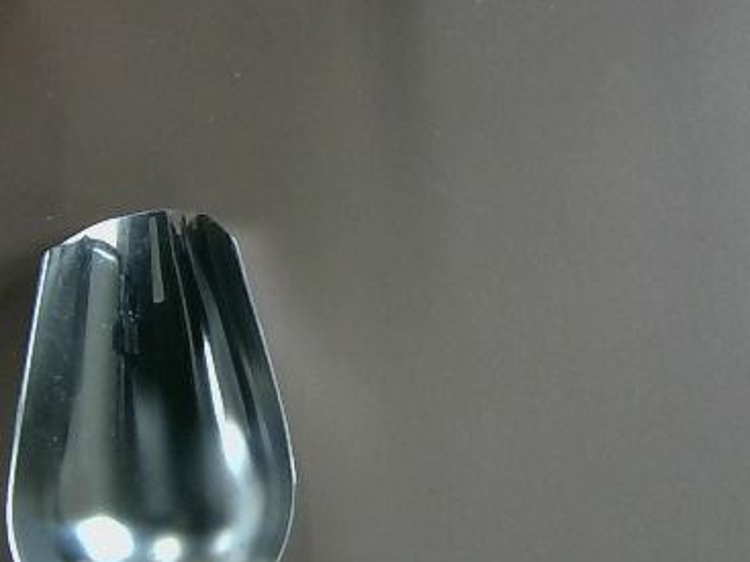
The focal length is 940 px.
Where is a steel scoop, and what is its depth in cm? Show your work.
Location: (152, 475)
Endpoints: (17, 426), (291, 460)
Span in pixels = √((291 - 17)² + (460 - 426)²) = 276 px
True span ≈ 9.4 cm
Distance = focal length · true span / span in pixels = 940 · 9.4 / 276 = 32.0 cm
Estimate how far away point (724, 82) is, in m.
0.36
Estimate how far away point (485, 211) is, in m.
0.35
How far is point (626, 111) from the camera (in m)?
0.36
